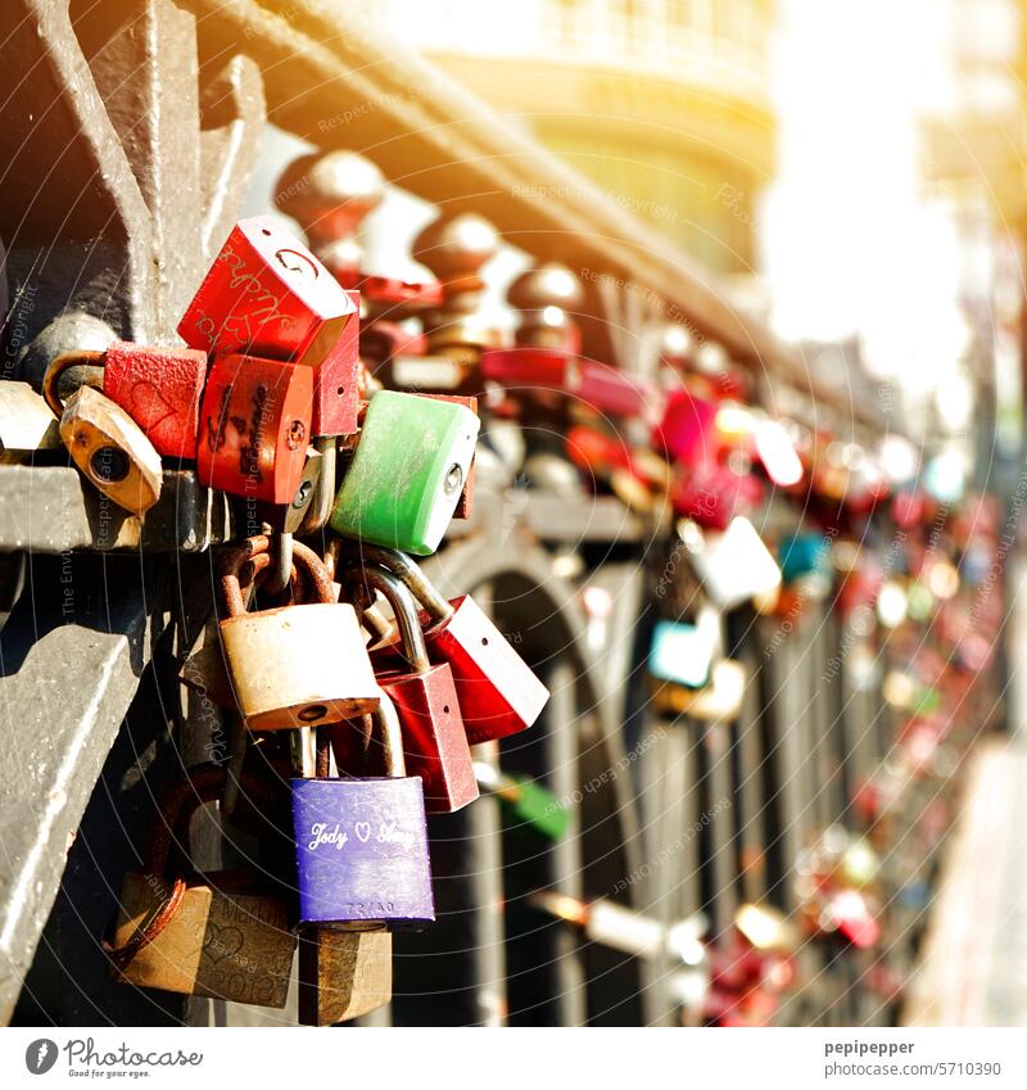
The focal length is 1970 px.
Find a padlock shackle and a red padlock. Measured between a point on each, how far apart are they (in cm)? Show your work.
Padlock shackle: at (262, 562), depth ≈ 54.0 cm
Red padlock: at (424, 704), depth ≈ 55.1 cm
Offset in the image plane ≈ 5.9 cm
Depth offset = 55.1 - 54.0 = 1.1 cm
Total distance = √(offset in the image plane² + depth offset²) = √(5.9² + 1.1²) = 6.0 cm
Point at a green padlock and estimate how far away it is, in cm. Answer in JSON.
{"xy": [406, 471], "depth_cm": 54.9}
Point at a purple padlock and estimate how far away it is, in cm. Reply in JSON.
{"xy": [365, 845], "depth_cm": 52.0}
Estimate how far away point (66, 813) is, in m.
0.503
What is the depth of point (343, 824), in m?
0.519
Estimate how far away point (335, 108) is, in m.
0.659
